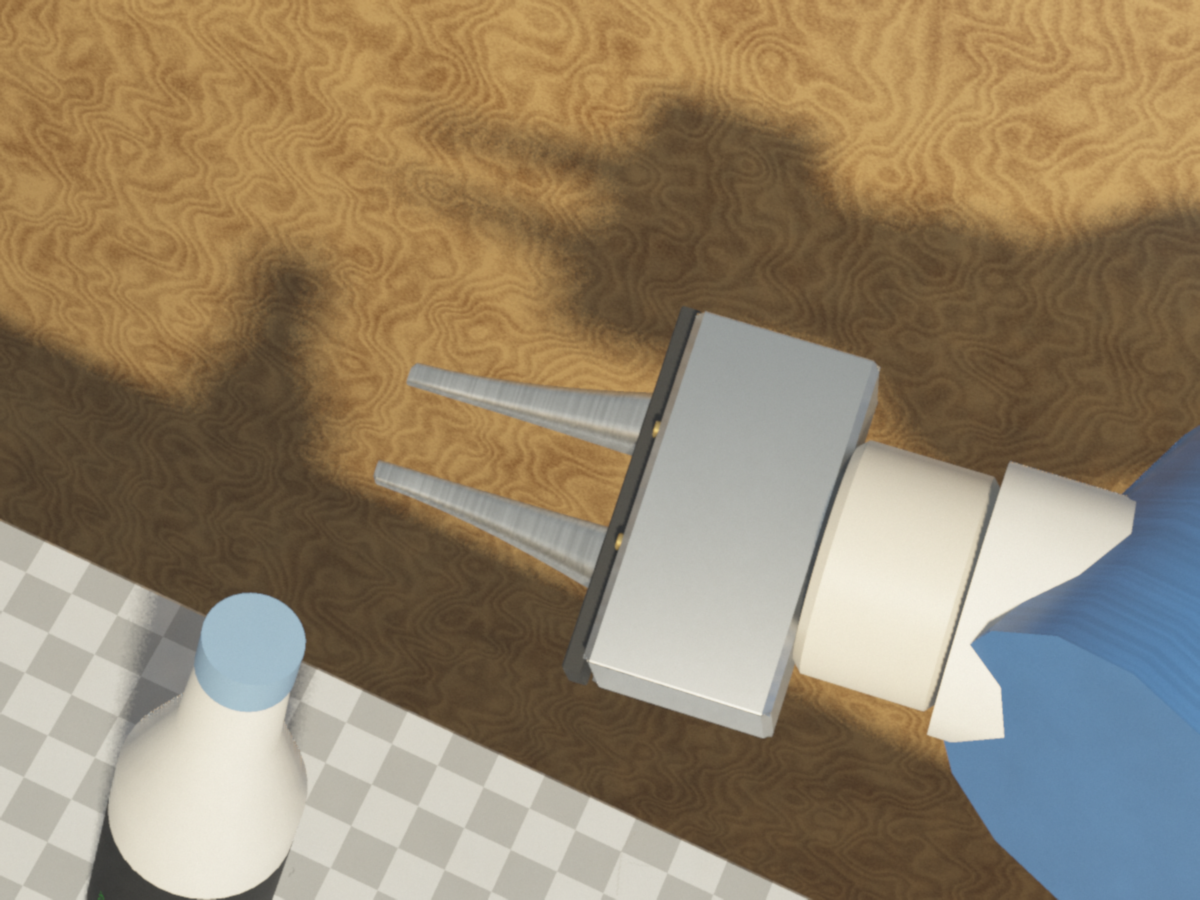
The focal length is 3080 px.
(1) How far off is the bottle at (211, 770) from whoever took this picture? Use a full sentence.
Solution: The camera's distance to the bottle at (211, 770) comes out to 92.1cm.
(2) Please compute the straight-line distance between the spot at (669, 493) and the bottle at (211, 770). Use a full sentence.
Solution: From the spot at (669, 493) to the bottle at (211, 770) it is 17.0cm.
(3) Estimate depth: the spot at (835, 635). Use a full sentence.
Solution: The camera depth at the spot at (835, 635) is 84.7cm.
(4) Quick one: depth of the spot at (669, 493)? Use a full sentence.
Solution: From the viewpoint of this photo, the spot at (669, 493) is 86.3cm away.
(5) Tell me the distance between the spot at (360, 875) and the spot at (499, 389). Use a full sentence.
Solution: As the crow flies, the spot at (360, 875) to the spot at (499, 389) is 28.3cm.
